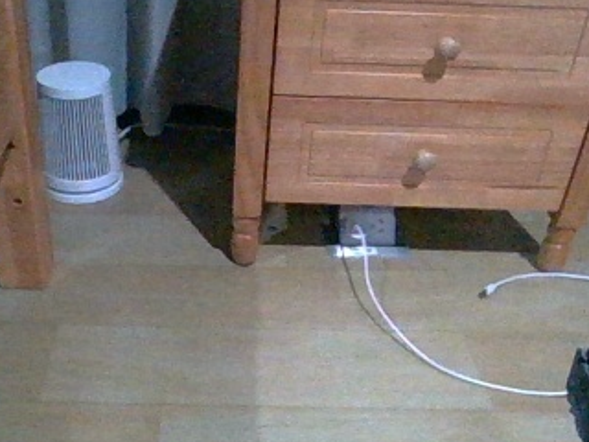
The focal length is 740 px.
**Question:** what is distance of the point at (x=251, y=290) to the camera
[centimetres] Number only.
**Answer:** 97.0

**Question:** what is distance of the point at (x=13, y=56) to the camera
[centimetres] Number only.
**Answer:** 71.0

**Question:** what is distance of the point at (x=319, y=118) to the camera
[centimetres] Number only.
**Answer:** 89.4

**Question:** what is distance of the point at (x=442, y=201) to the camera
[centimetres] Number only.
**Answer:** 96.9

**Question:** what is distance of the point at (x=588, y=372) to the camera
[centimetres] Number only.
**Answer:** 10.3

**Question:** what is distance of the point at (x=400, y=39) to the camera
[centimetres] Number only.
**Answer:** 84.4

